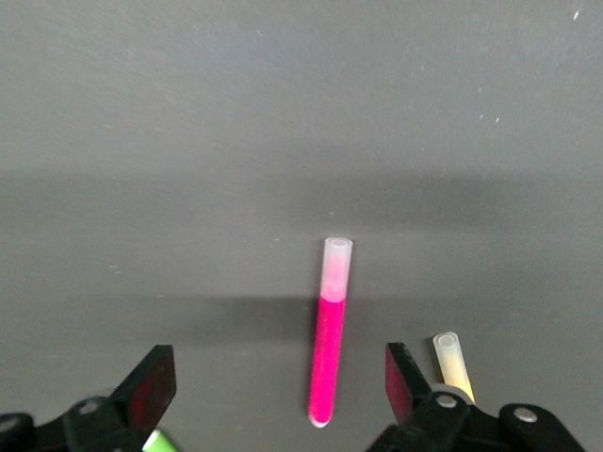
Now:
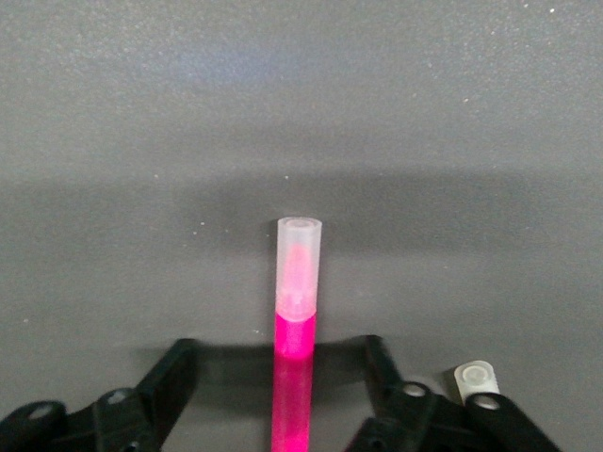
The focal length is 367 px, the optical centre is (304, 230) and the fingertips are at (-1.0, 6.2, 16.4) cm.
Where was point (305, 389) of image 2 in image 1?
[337, 345]
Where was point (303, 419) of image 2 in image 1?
[333, 374]
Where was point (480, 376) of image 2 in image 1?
[449, 341]
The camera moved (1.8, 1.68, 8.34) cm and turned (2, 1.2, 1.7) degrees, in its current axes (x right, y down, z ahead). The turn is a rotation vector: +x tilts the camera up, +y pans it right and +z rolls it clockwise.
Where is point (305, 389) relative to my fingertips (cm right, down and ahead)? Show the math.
Same point in image 1: (337, 345)
Lens distortion: small
Without the rotation = (337, 345) rotated by (-2, -1.2, -1.7) degrees = (333, 358)
Parallax in y = 358 - 389 = -31 px
Pixels from centre = 358 - 230 = 128 px
Depth = (focal length * move down - pixels from centre * move ahead) / parallax = (367 * 1.68 - 128 * 8.34) / (-31) = (616.56 - 1067.52) / (-31) = -450.96 / (-31) = 14.5 cm
Right of the camera = (x - centre x) * depth / focal length = (305 - 304) * 14.5 / 367 = 0.0 cm
Down from the camera = (y - centre y) * depth / focal length = (389 - 230) * 14.5 / 367 = 6.3 cm
Offset = (right, down, depth) - fingertips = (0.0, 6.3, 14.5) - (-1.0, 6.2, 16.4) = (1.0, 0.1, -1.9) cm
Between the fingers? yes
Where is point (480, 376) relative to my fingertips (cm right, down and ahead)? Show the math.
Same point in image 1: (449, 341)
Lens distortion: small
Without the rotation = (449, 341) rotated by (-2, -1.2, -1.7) degrees = (445, 350)
Parallax in x = 445 - 480 = -35 px
Pixels from centre = 445 - 304 = 141 px
Depth = (focal length * move right - pixels from centre * move ahead) / parallax = (367 * 1.8 - 141 * 8.34) / (-35) = (660.6 - 1175.94) / (-35) = -515.34 / (-35) = 14.7 cm
Right of the camera: about 7.2 cm
Down from the camera: about 6.0 cm
Offset = (right, down, depth) - fingertips = (7.2, 6.0, 14.7) - (-1.0, 6.2, 16.4) = (8.2, -0.2, -1.7) cm
Between the fingers? no
